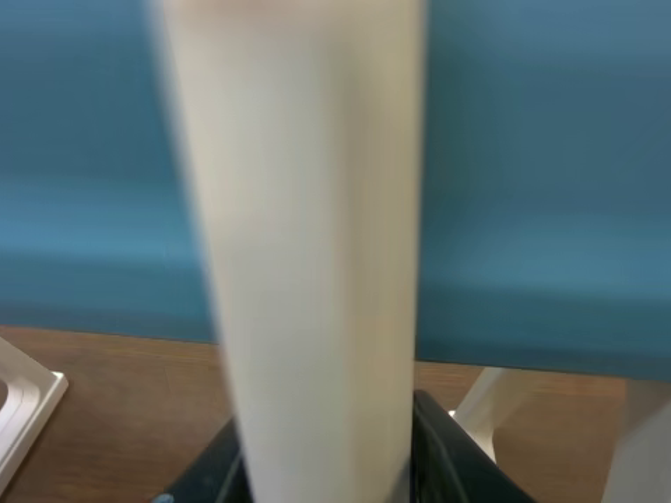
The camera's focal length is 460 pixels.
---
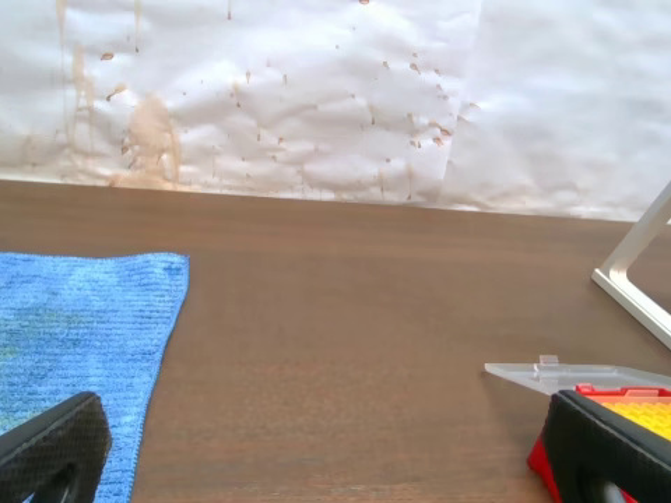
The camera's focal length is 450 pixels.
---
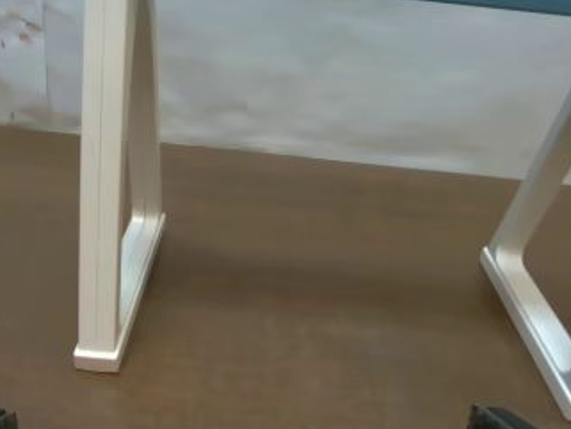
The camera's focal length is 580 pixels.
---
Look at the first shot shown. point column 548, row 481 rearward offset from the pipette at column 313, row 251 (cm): 22.5
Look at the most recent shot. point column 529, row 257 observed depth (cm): 51.1
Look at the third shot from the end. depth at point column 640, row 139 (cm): 7.0
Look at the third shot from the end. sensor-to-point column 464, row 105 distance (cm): 7.1
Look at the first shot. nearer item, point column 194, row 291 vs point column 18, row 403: point column 194, row 291
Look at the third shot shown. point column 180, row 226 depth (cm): 48.3
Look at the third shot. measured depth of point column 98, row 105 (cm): 28.9
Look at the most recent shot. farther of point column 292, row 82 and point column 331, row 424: point column 292, row 82
